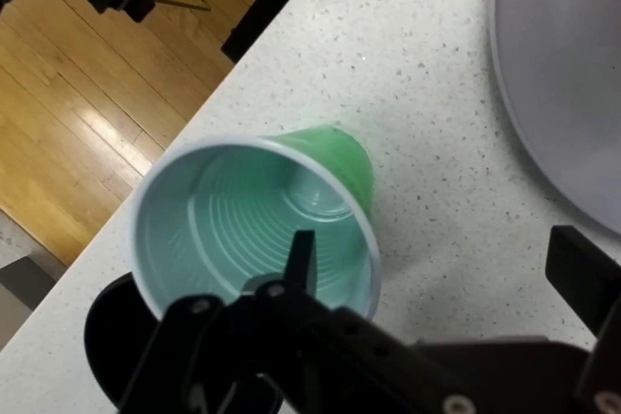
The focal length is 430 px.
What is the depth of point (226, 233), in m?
0.21
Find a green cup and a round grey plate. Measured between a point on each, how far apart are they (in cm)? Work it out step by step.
Green cup: pixel (235, 190), depth ~ 21.3 cm
Round grey plate: pixel (608, 54), depth ~ 21.2 cm
Gap in the image plane ~ 19.5 cm
Depth gap = 21.3 - 21.2 = 0.1 cm
Total distance = sqrt(gap in the image plane**2 + depth gap**2) = sqrt(19.5**2 + 0.1**2) = 19.5 cm
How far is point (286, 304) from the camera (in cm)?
10.6
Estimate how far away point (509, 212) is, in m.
0.25
